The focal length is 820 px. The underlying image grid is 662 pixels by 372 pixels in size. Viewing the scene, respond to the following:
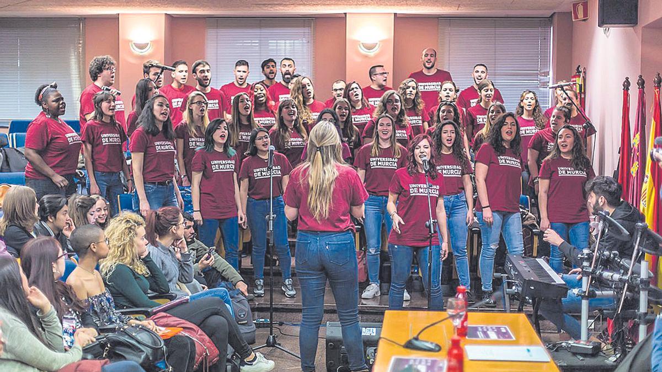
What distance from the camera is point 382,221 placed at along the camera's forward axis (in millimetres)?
6859

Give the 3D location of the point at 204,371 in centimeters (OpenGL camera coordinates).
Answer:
(-76, -112, -496)

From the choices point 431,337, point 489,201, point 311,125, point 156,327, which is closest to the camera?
point 431,337

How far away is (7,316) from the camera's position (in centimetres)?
343

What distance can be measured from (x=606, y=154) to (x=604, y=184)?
3168 mm

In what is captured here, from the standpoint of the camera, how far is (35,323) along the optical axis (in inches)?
144

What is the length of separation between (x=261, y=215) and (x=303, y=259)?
6.49ft

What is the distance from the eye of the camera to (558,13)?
11.1 metres

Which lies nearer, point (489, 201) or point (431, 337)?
point (431, 337)

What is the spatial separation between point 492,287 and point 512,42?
5.49 metres

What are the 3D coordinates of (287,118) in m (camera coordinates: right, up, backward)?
(-0.40, 0.62, -7.56)

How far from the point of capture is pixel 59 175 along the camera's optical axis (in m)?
7.06

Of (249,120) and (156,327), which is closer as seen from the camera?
(156,327)

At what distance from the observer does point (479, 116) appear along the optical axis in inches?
339

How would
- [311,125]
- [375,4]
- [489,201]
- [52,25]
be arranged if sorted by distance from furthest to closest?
1. [52,25]
2. [375,4]
3. [311,125]
4. [489,201]

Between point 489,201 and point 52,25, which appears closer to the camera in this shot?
point 489,201

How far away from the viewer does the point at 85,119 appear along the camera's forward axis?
827cm

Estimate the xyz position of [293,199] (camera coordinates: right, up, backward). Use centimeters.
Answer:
(-23, -9, -510)

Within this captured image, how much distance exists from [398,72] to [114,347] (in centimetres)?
800

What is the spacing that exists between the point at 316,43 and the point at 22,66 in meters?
4.45

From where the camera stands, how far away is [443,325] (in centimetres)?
410

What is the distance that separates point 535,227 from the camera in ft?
24.4

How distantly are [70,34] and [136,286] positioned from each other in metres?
8.03
